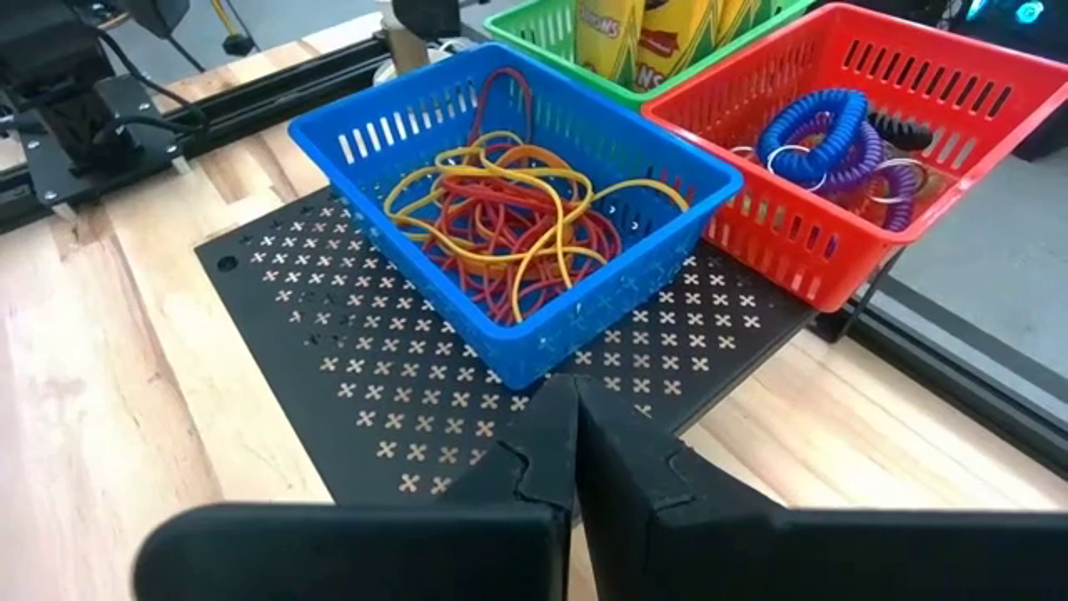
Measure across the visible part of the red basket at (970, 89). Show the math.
Physical span ≈ 14.9 cm
Opposite edges: (706, 238), (939, 31)
Span in pixels = √((939 - 706)² + (238 - 31)²) = 312 px
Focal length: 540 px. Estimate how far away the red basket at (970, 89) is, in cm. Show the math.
Depth = focal length · physical span / span in pixels = 540 · 14.9 / 312 = 25.8 cm
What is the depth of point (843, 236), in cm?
18.0
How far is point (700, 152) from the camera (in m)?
0.199
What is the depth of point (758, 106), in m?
0.273
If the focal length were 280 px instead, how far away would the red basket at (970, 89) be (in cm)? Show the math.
Depth = focal length · physical span / span in pixels = 280 · 14.9 / 312 = 13.4 cm
